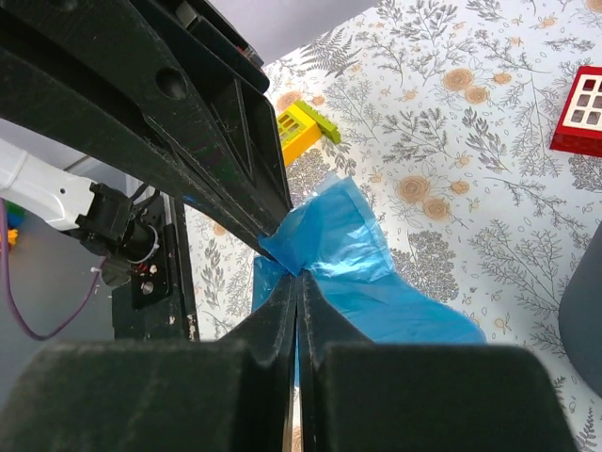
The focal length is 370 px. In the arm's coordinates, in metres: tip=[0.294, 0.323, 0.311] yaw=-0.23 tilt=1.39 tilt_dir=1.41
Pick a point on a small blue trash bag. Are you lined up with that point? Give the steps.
Small blue trash bag: pixel (331, 237)
Where the gripper would land, going straight down: (399, 374)
Gap right in the image ≈ 0.015 m, after correcting for the viewing angle (in raw pixels, the point is left of the landing spot)
Gap up in the image ≈ 0.017 m
Image right, in the arm's axes = (cos(yaw), sin(yaw)) = (cos(-0.23), sin(-0.23)) = (0.974, -0.228)
Image up, in the arm's axes = (-sin(yaw), cos(yaw)) = (0.228, 0.974)
Move = gap right × image right + gap up × image up = 0.015 × (0.974, -0.228) + 0.017 × (0.228, 0.974) = (0.018, 0.013) m
Target = tip + move = (0.294, 0.323) + (0.018, 0.013) = (0.312, 0.336) m
Distance to move = √(0.018² + 0.013²) = 0.022 m
Lined up (within 0.02 m)? 0.022 ≥ 0.02, so no
